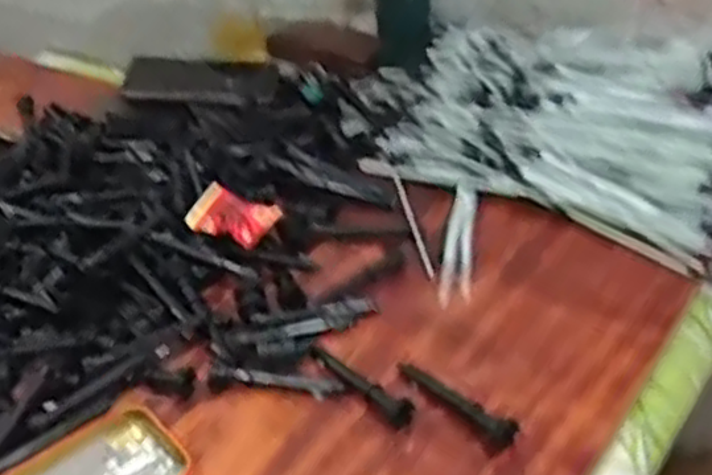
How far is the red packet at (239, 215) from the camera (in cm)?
73.9
